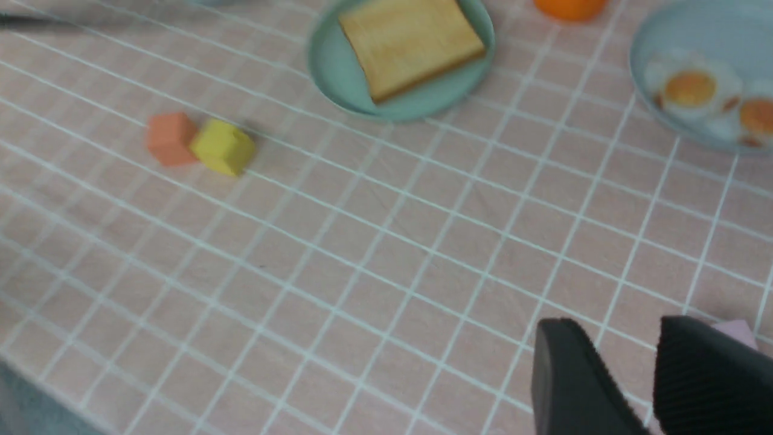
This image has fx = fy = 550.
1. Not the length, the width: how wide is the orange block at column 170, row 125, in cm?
4.0 cm.
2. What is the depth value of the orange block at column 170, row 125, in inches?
20.1 in.
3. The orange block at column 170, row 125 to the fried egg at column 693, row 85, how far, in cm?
47.1 cm.
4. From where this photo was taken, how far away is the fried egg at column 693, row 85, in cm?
48.2 cm.
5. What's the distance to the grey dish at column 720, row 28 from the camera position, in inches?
20.4 in.
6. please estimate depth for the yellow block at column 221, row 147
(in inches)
19.4 in.
